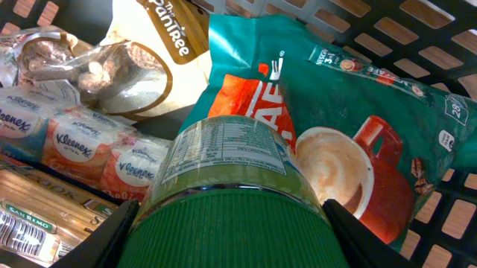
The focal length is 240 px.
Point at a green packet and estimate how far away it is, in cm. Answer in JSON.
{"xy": [375, 129], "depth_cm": 13.7}
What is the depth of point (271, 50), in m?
0.184
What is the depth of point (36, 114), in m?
0.197
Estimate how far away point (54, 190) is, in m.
0.157
